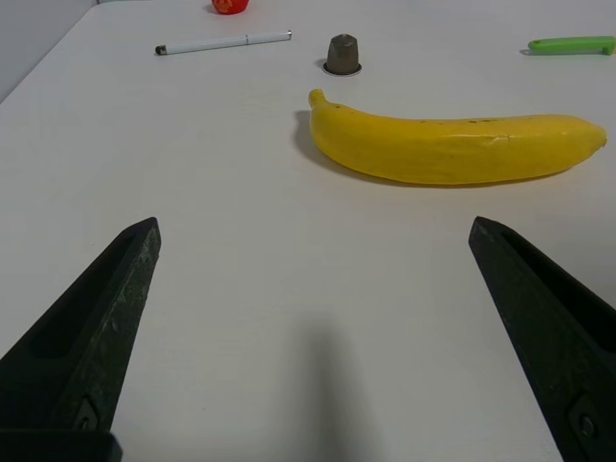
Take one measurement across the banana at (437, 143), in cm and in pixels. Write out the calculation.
Actual size ~ 17.2 cm
Opposite edges: (310, 130), (585, 159)
Size in pixels = sqrt((585 - 310)**2 + (159 - 130)**2) = 277 px
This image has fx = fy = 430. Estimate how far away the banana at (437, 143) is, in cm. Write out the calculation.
Depth = focal length * actual size / size in pixels = 430 * 17.2 / 277 = 26.7 cm
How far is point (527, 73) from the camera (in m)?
0.369
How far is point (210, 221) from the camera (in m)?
0.257
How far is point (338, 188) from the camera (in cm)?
27.2
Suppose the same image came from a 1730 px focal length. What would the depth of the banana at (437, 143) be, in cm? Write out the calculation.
Depth = focal length * actual size / size in pixels = 1730 * 17.2 / 277 = 107.4 cm
